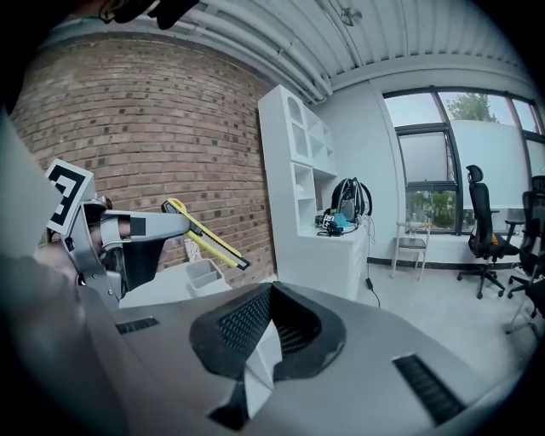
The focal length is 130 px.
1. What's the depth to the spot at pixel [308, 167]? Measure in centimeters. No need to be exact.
95 cm.
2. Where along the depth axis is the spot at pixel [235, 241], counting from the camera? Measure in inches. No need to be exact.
34 in.
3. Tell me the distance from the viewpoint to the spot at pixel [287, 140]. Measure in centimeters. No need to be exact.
78 cm.
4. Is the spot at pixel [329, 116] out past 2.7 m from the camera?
No.
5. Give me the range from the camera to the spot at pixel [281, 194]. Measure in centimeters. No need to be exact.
89 cm.
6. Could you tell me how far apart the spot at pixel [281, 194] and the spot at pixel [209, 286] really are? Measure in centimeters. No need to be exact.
73 cm.
